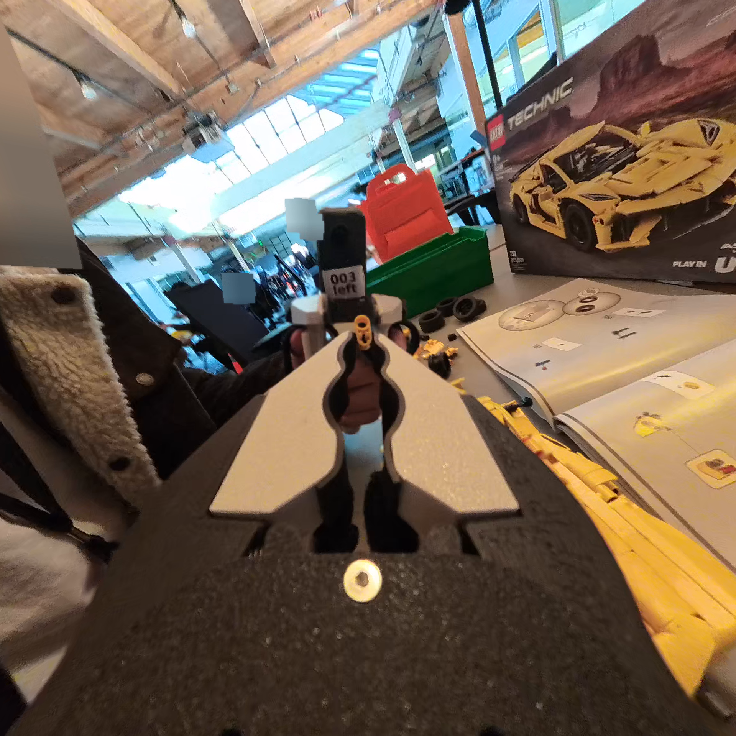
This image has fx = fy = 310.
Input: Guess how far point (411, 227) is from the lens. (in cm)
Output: About 110 cm.
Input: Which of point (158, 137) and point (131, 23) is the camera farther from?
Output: Looks like point (158, 137).
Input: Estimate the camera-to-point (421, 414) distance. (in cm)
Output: It's about 9 cm away.
